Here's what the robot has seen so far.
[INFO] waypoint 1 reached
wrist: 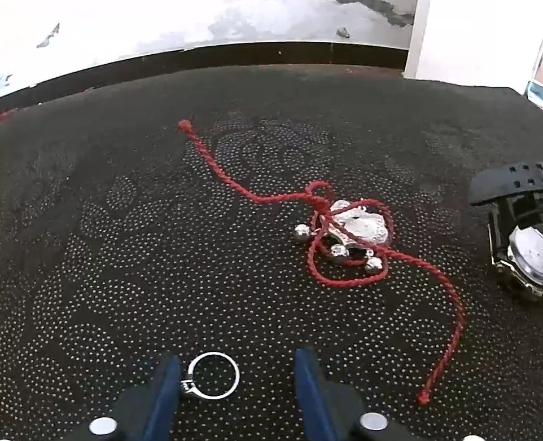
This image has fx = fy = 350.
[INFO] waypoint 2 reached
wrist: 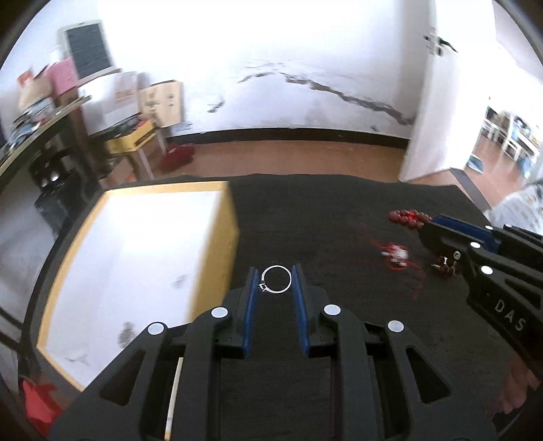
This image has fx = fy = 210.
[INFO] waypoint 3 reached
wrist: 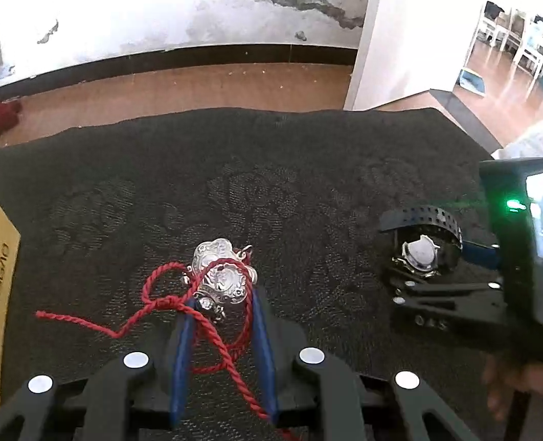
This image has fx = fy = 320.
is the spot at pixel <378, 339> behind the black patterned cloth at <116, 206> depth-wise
No
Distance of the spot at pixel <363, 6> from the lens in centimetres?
131.3 centimetres
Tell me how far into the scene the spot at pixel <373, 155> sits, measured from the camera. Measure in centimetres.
37.0 centimetres
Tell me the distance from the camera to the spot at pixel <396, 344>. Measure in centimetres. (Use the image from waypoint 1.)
12.9 centimetres
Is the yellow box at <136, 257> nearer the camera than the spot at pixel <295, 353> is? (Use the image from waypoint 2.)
No
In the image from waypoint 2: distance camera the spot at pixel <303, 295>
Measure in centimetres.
8.8 centimetres
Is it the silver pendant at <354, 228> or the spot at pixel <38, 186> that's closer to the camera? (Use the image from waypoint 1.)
The silver pendant at <354, 228>
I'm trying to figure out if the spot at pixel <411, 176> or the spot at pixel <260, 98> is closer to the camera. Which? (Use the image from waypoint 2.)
The spot at pixel <411, 176>
